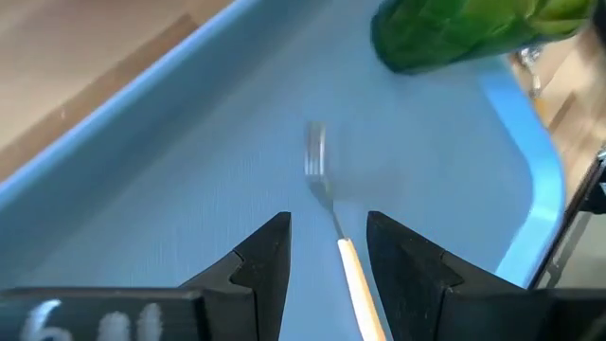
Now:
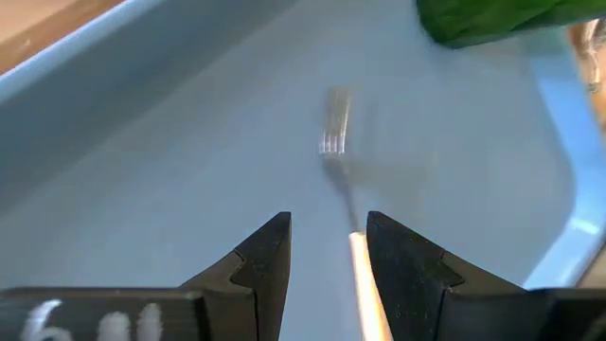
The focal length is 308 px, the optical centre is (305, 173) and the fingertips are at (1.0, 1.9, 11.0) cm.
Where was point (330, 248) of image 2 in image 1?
[321, 254]
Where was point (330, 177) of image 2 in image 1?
[314, 195]
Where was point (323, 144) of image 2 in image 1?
[307, 166]
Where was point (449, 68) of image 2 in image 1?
[408, 93]
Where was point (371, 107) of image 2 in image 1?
[344, 132]
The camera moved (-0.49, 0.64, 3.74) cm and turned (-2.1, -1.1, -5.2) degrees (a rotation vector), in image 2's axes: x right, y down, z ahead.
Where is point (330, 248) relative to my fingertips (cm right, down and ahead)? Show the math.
Match in image 1: (321, 254)
Lens distortion: small
Corrected for the turn = (321, 254) rotated by (2.1, 1.1, 5.2) degrees = (320, 243)
Parallax in x = 320 - 330 = -10 px
Pixels from centre = 320 - 305 = 15 px
Depth = (focal length · move right - pixels from centre · move ahead) / parallax = (308 · (-0.49) - 15 · 3.74) / (-10) = (-150.92 - 56.1) / (-10) = -207.02 / (-10) = 20.7 cm
Right of the camera = (x - centre x) · depth / focal length = (330 - 305) · 20.7 / 308 = 1.7 cm
Down from the camera = (y - centre y) · depth / focal length = (248 - 173) · 20.7 / 308 = 5.0 cm
From the fingertips = (right, down, depth) - fingertips = (1.7, 5.0, 20.7) - (1.0, 1.9, 11.0) = (0.7, 3.1, 9.7) cm
Between the fingers? no
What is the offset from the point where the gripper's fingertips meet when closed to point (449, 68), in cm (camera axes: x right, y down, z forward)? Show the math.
Match in image 1: (408, 93)
Lens distortion: small
Corrected for the turn = (408, 93) rotated by (2.1, 1.1, 5.2) degrees = (423, 90)
Parallax in x = 423 - 449 = -26 px
Pixels from centre = 423 - 305 = 118 px
Depth = (focal length · move right - pixels from centre · move ahead) / parallax = (308 · (-0.49) - 118 · 3.74) / (-26) = (-150.92 - 441.32) / (-26) = -592.24 / (-26) = 22.8 cm
Right of the camera = (x - centre x) · depth / focal length = (449 - 305) · 22.8 / 308 = 10.7 cm
Down from the camera = (y - centre y) · depth / focal length = (68 - 173) · 22.8 / 308 = -7.8 cm
From the fingertips = (right, down, depth) - fingertips = (10.7, -7.8, 22.8) - (1.0, 1.9, 11.0) = (9.7, -9.7, 11.8) cm
Between the fingers? no
